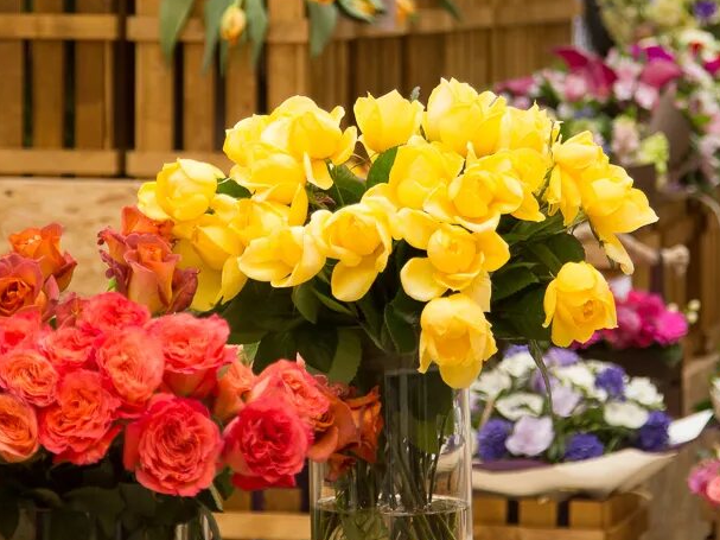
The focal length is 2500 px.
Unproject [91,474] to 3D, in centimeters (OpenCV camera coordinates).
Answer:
(-18, 14, 170)

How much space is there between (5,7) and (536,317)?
1673 mm

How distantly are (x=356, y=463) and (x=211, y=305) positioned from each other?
7.1 inches

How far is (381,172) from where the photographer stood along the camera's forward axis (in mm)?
1967

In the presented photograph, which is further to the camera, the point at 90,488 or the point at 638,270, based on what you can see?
the point at 638,270

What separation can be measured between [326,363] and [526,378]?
133cm

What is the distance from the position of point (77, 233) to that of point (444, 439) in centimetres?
146

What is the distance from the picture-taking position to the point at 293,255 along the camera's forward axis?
6.31ft

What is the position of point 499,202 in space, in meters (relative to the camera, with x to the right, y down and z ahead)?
(0.11, -0.05, 1.91)

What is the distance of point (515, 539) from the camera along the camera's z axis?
10.3 ft

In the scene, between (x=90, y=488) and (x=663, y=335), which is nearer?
(x=90, y=488)

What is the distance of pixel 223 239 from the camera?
6.37ft

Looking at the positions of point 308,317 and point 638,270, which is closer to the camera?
point 308,317

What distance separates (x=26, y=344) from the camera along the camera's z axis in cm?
169

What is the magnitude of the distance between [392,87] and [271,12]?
39cm

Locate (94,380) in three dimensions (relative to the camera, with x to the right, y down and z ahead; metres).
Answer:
(-0.18, 0.07, 1.66)

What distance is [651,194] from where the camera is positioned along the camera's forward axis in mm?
3959

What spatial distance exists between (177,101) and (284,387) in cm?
171

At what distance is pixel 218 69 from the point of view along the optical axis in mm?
3380

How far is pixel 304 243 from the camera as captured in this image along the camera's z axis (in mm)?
1923

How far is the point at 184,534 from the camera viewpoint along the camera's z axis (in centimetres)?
178
